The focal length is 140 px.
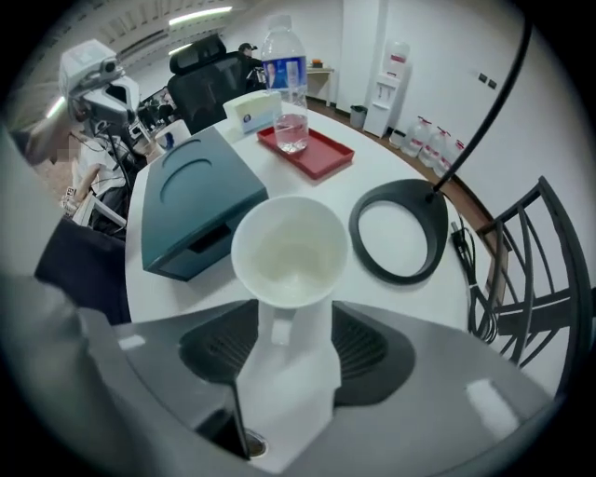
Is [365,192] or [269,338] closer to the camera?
[269,338]

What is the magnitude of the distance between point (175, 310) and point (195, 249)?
0.10 meters

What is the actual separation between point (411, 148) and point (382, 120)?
0.51 metres

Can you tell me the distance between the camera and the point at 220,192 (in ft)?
0.42

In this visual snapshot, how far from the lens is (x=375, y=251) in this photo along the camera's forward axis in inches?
6.46

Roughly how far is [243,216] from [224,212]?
2.0 cm

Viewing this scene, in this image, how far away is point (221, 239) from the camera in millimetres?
146

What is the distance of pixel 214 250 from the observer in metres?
0.15

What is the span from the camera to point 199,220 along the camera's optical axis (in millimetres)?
114

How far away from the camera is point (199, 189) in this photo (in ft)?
0.43

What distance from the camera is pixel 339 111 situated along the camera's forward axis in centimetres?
184.0

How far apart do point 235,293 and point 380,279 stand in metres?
0.17

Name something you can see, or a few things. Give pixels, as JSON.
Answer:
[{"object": "white cup", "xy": [289, 250]}]

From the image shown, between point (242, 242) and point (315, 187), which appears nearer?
point (242, 242)

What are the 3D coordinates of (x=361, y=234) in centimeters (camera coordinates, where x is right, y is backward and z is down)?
(8.7, -17.5, 0.0)

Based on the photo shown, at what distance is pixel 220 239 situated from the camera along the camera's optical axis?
146 mm

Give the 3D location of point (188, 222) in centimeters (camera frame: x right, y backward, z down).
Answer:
(-10.1, -11.4, -1.1)

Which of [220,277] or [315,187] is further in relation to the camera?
[315,187]
